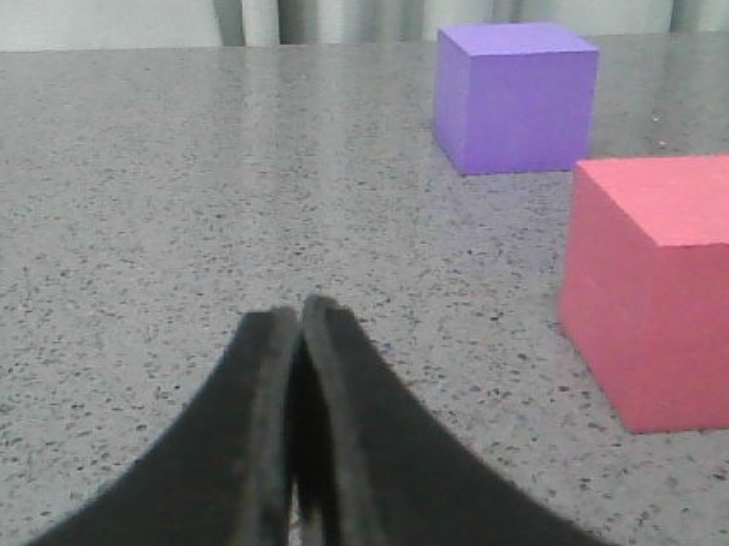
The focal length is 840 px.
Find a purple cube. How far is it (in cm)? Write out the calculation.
Location: (513, 83)
Edges: (435, 97), (592, 97)
Span in pixels = 592 - 435 = 157 px
Real span ≈ 7.8 cm
Distance = focal length · real span / span in pixels = 840 · 7.8 / 157 = 41.7 cm
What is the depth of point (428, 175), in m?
0.402
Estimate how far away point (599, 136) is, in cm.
44.8
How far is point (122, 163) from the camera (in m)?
0.423
